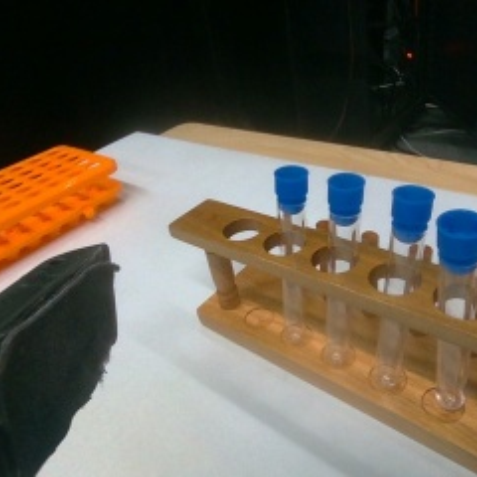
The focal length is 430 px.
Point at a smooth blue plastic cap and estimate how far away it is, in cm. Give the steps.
Position in the image: (293, 173)
Opposite edges: (291, 165), (291, 213)
Span in the image = 213 - 165 = 48 px
Actual span ≈ 2.2 cm
Depth = focal length · actual span / span in the image = 430 · 2.2 / 48 = 19.7 cm
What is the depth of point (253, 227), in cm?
24.9
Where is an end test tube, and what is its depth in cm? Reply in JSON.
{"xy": [344, 183], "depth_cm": 18.4}
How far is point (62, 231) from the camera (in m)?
0.45
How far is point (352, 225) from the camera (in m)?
0.19
